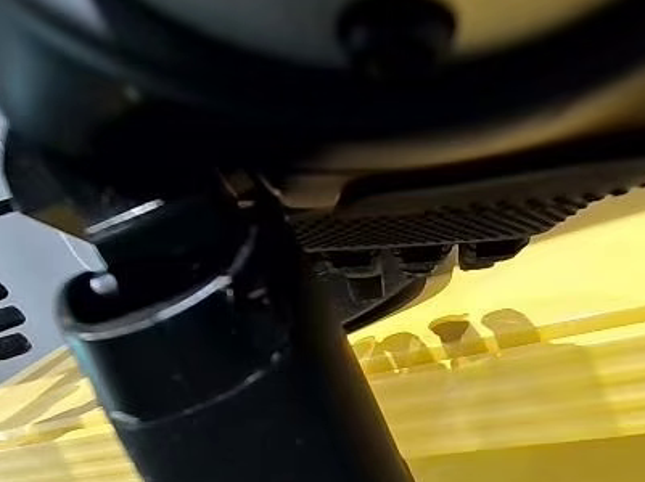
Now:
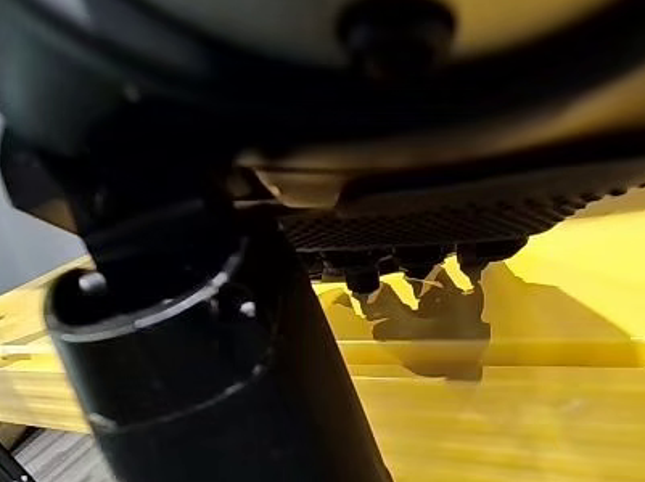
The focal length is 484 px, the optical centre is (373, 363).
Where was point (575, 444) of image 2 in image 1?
[465, 404]
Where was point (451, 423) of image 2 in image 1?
[387, 409]
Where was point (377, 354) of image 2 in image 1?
hidden
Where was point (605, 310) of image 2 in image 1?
[471, 318]
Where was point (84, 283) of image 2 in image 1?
on the gripper
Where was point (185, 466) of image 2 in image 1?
on the gripper
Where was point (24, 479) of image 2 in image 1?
out of view
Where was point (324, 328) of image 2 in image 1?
on the gripper
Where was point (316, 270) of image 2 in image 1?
on the gripper
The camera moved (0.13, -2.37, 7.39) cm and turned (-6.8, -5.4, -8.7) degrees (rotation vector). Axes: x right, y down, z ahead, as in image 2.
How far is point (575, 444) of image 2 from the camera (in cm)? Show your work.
Match in image 1: (465, 404)
Lens distortion: small
With the camera's turn undone = (465, 404) rotated by (6.8, 5.4, 8.7) degrees = (510, 364)
Disparity in y = 364 − 444 = -80 px
Pixels from centre = 364 − 363 = 1 px
Depth = (focal length × move down − pixels from centre × move ahead) / disparity = (484 × (-2.37) − 1 × 7.39) / (-80) = (-1147.08 − 7.39) / (-80) = -1154.47 / (-80) = 14.4 cm
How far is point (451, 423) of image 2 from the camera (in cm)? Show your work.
Match in image 1: (387, 409)
Lens distortion: small
With the camera's turn undone = (387, 409) rotated by (6.8, 5.4, 8.7) degrees = (430, 357)
Disparity in y = 357 − 423 = -66 px
Pixels from centre = 357 − 363 = -6 px
Depth = (focal length × move down − pixels from centre × move ahead) / disparity = (484 × (-2.37) − (-6) × 7.39) / (-66) = (-1147.08 − (-44.34)) / (-66) = -1102.74 / (-66) = 16.7 cm
